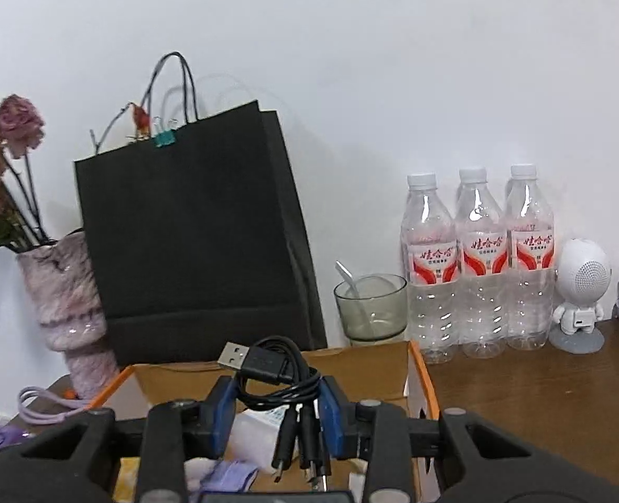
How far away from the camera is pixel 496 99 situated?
412 millimetres

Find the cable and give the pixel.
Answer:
(275, 372)

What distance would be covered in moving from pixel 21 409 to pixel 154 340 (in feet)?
0.897

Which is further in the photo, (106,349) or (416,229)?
(106,349)

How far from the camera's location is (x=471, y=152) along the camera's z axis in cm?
43.4

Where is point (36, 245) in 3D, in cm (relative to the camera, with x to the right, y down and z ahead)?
(-34.7, -1.7, 41.1)

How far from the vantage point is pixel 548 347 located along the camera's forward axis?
0.421m

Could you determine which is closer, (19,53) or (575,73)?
(575,73)

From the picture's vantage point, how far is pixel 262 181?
35.7 cm

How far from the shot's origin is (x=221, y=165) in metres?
0.371

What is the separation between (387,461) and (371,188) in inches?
16.49

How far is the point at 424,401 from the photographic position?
0.290 metres

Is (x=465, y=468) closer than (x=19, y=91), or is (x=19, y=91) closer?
(x=465, y=468)

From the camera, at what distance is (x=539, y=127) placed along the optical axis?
41.1cm

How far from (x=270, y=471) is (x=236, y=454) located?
42 mm

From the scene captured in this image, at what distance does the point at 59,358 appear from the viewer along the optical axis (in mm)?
607

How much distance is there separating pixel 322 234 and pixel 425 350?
0.192 metres

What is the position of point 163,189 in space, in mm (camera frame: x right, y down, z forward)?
(-154, -69, 395)
